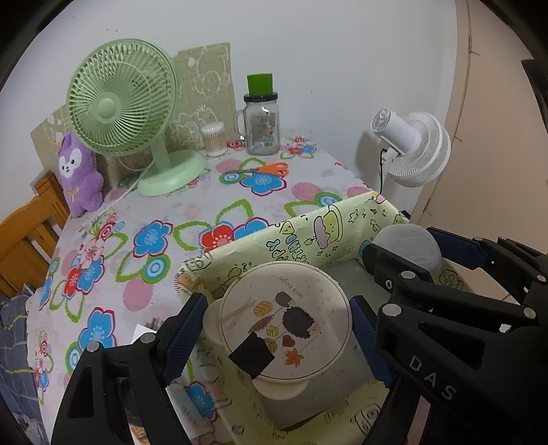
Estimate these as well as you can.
how far away is the open yellow-green cartoon box near (x=308, y=229) from the grey case near (x=409, y=246) -> Roughly 0.087 meters.
how much farther is the flowered tablecloth near (x=144, y=219) compared to the round cream lidded container near (x=284, y=322) -> The gap is 0.223 meters.
Could you check which is nearer to the camera, the open yellow-green cartoon box near (x=308, y=229) or the spot at (x=262, y=164)? -> It's the open yellow-green cartoon box near (x=308, y=229).
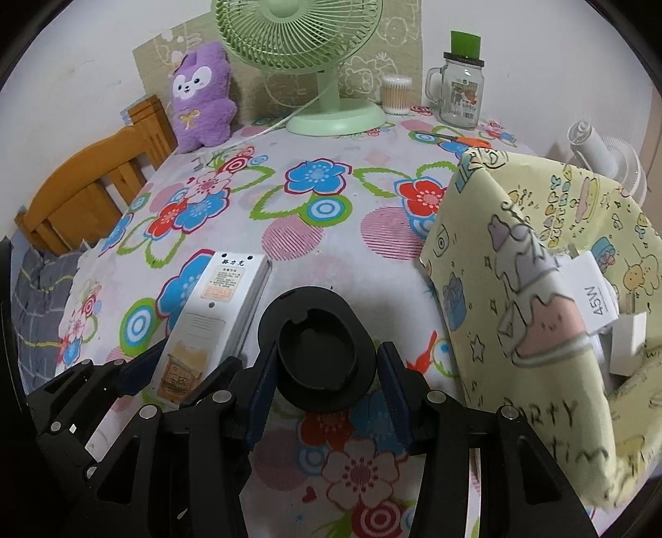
how far away is the spot at (x=345, y=320) from the spot at (x=503, y=351) -> Roughly 0.077 meters.
how much farther is the spot at (x=306, y=138) compared to the spot at (x=285, y=467) -> The gap is 0.227 meters.
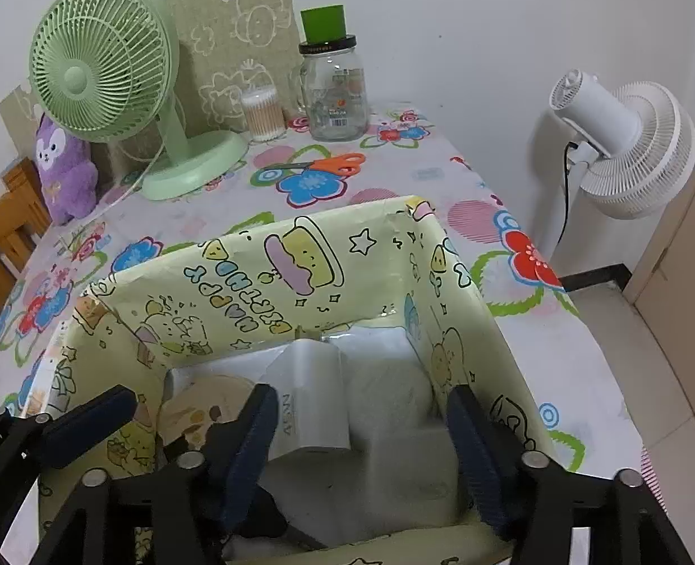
how far away is the blurred white box near (x=404, y=442) from the white carton near (x=311, y=403) -> Roughly 0.046 meters.
how much farther is the spot at (x=195, y=179) compared to the spot at (x=230, y=274) -> The gap is 0.245 meters.
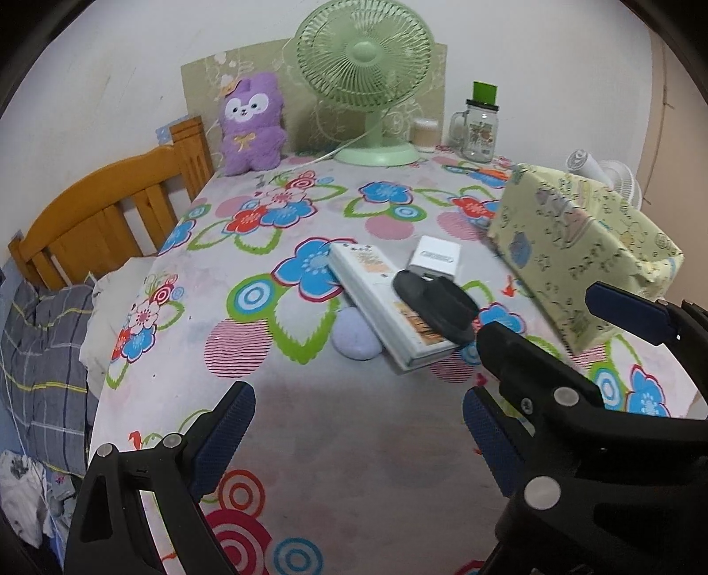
how far away is the spot at (x=412, y=414) from the pale lilac disc near (x=355, y=333) -> Roughly 0.065 meters.
how much farther is the spot at (x=507, y=288) compared to the spot at (x=412, y=414) -> The gap is 0.070 meters.
